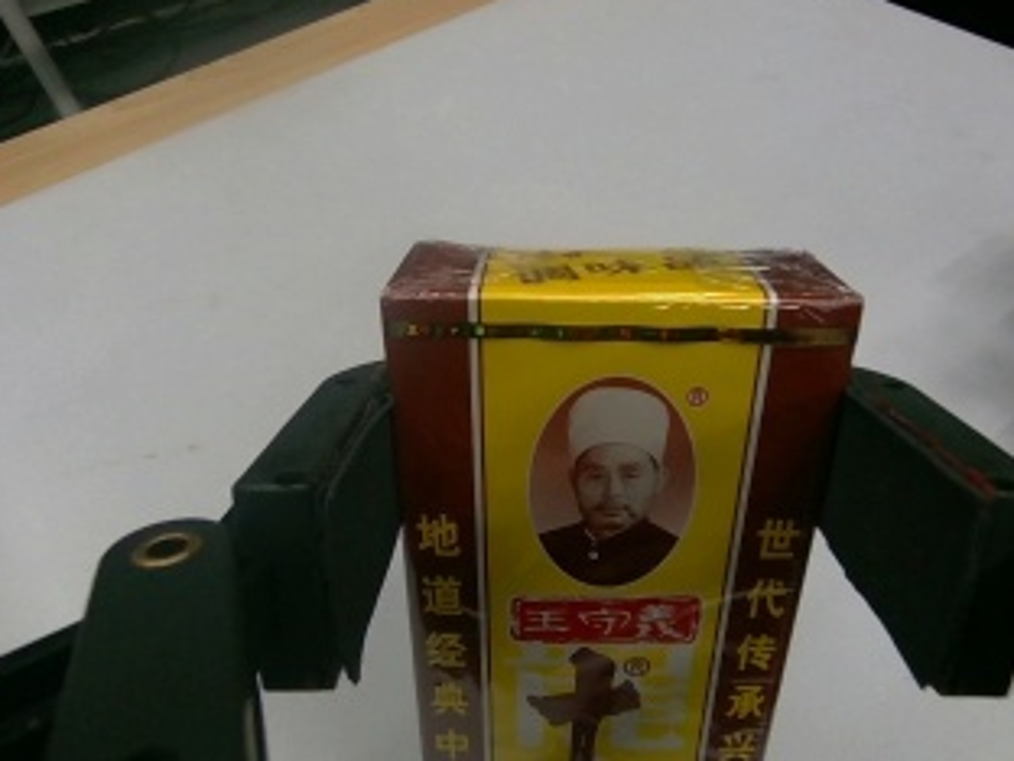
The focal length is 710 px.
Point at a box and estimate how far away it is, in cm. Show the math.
Pixel: (619, 378)
Endpoints: (404, 500), (817, 500)
Apparent size = 817 - 404 = 413 px
Actual size ~ 5.4 cm
Depth = focal length * actual size / apparent size = 710 * 5.4 / 413 = 9.3 cm
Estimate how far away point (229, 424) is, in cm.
24.7
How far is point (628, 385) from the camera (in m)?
0.085
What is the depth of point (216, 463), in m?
0.238
